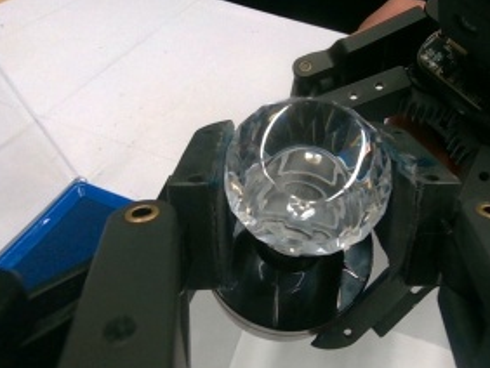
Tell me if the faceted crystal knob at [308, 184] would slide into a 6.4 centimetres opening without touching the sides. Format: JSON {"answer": true}
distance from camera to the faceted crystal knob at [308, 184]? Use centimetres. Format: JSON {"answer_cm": 8.1}
